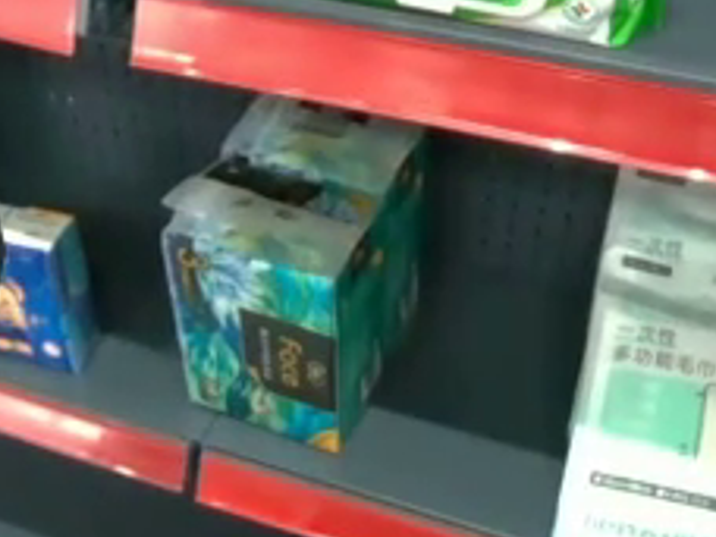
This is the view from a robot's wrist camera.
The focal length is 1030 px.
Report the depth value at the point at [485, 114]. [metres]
It's roughly 0.502 m from the lens.
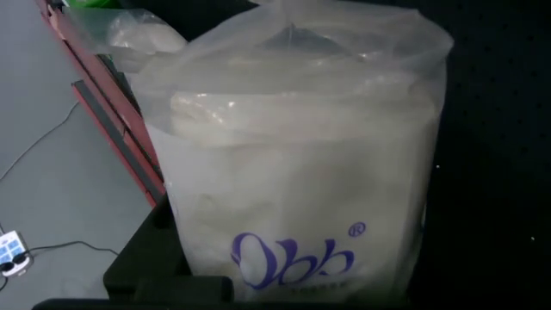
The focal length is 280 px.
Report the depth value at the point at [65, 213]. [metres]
It's roughly 1.302 m from the lens.
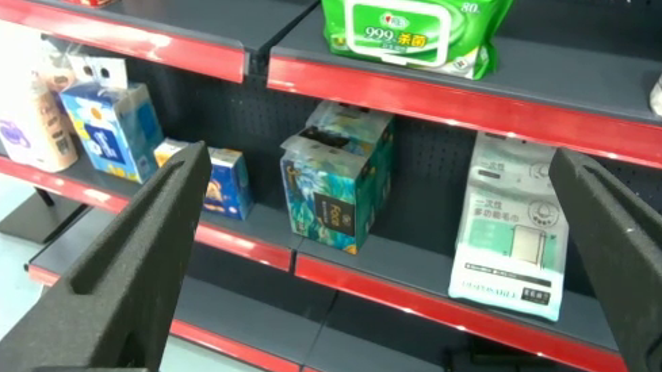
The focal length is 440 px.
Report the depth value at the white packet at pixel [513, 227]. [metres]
It's roughly 0.723 m from the lens.
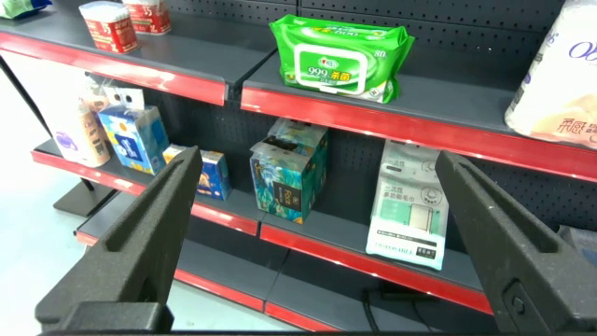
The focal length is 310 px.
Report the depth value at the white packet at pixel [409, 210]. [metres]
It's roughly 0.731 m from the lens.
